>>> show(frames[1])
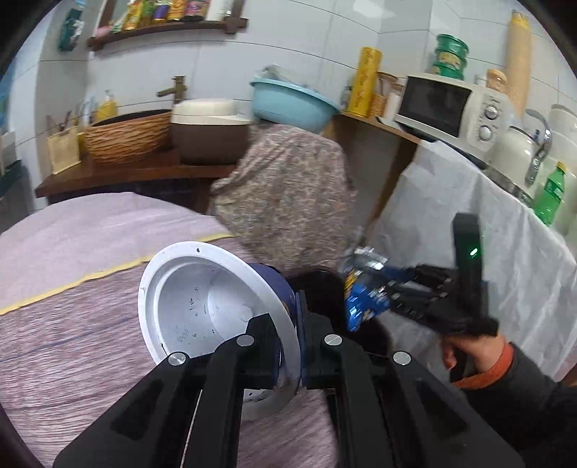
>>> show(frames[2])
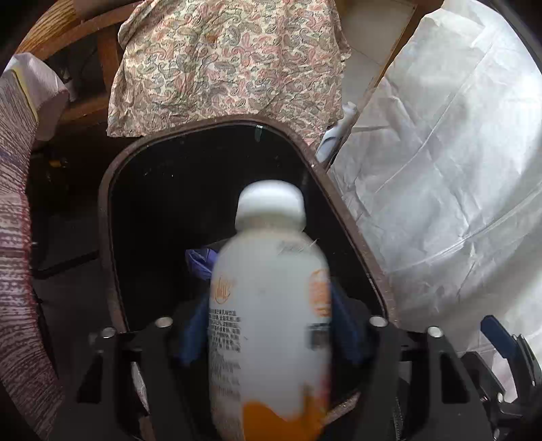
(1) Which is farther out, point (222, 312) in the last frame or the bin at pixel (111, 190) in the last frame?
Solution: the bin at pixel (111, 190) in the last frame
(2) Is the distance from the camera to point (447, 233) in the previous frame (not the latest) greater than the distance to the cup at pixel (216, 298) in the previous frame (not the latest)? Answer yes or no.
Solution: yes
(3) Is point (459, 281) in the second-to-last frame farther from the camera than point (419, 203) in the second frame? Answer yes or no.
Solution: no
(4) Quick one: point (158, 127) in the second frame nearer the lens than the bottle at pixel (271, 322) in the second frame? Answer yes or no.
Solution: no
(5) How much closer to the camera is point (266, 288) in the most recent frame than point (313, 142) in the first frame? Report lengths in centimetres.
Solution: 56.1 centimetres
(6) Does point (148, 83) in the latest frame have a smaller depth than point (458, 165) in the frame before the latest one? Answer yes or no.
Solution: yes
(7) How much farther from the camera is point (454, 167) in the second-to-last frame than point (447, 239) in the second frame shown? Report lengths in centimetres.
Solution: 21.0 centimetres
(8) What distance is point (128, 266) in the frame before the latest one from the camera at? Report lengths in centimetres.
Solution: about 25.1 centimetres
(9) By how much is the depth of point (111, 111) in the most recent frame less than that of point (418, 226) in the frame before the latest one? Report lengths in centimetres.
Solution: 21.6 centimetres
